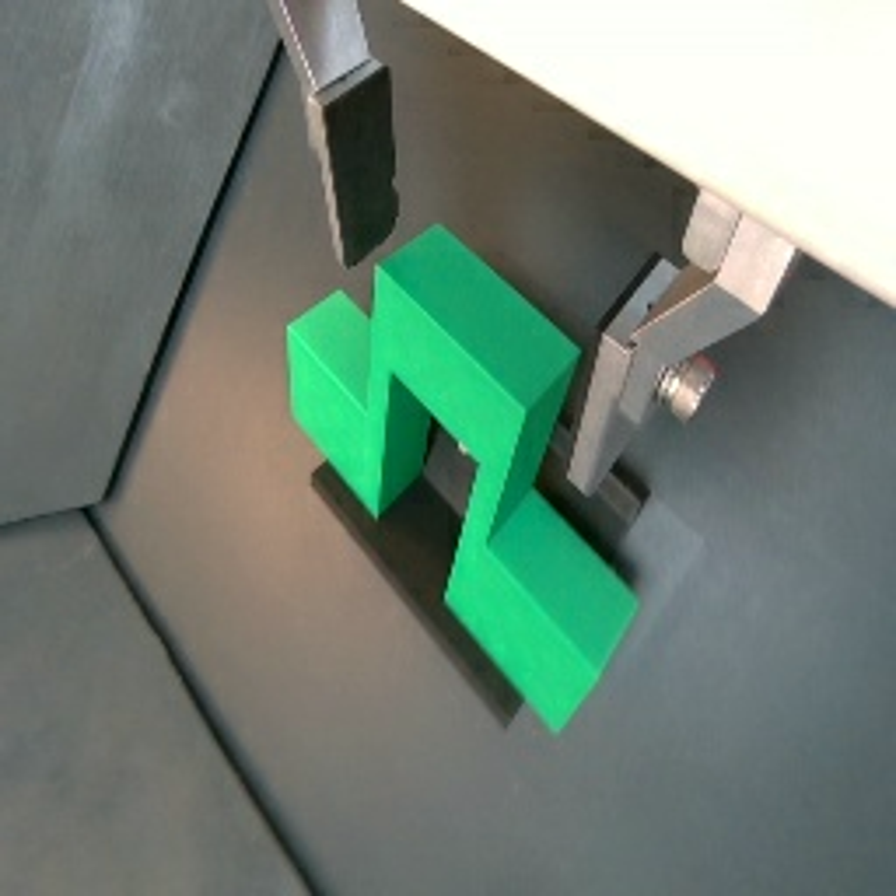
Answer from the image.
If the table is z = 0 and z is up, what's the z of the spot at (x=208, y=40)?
1.1 inches
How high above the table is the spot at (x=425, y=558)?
1.0 inches
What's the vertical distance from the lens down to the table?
9.6 inches
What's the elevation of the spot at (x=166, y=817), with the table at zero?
1.3 inches
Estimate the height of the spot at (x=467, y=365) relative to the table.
3.6 inches
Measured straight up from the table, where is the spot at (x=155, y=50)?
1.7 inches
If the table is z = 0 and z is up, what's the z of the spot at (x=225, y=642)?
0.0 inches
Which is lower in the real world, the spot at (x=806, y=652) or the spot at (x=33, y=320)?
The spot at (x=806, y=652)
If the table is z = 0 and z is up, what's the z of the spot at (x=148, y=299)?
0.7 inches
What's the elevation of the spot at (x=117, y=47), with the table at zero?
2.1 inches
